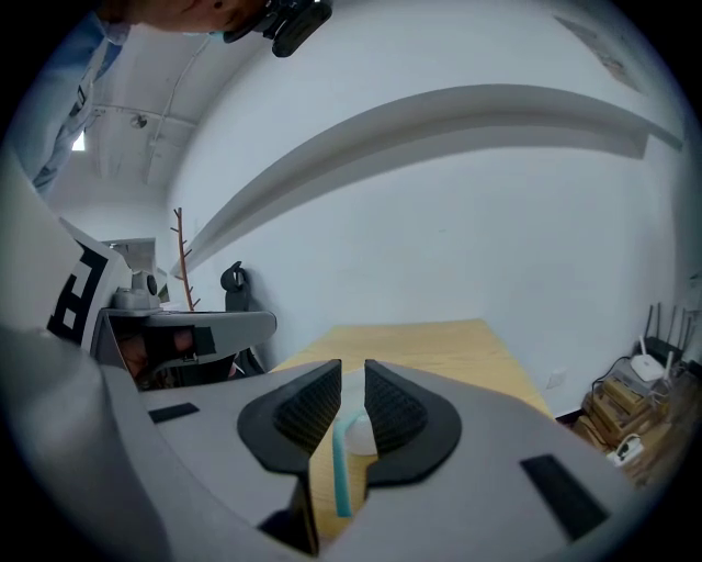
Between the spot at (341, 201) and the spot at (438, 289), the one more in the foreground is the spot at (438, 289).
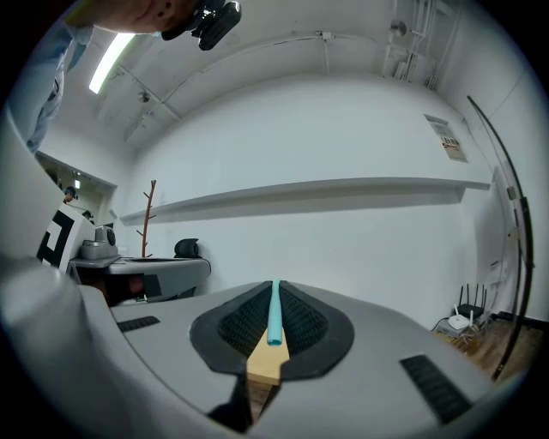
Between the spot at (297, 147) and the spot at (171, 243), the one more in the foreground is the spot at (297, 147).
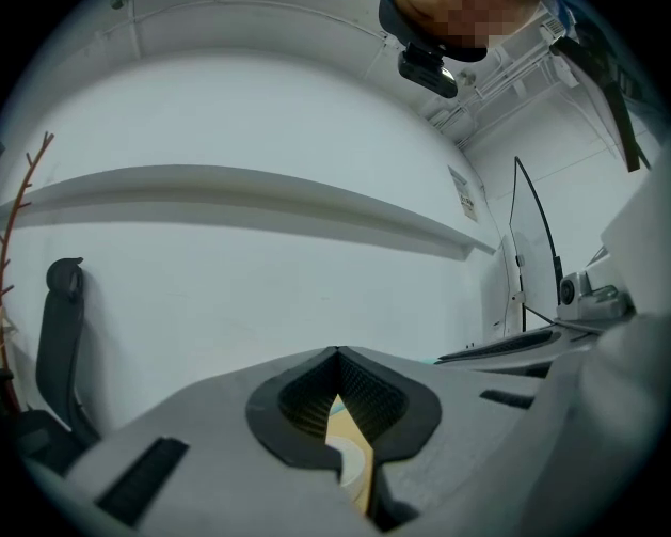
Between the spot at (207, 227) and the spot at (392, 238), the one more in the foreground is the spot at (207, 227).
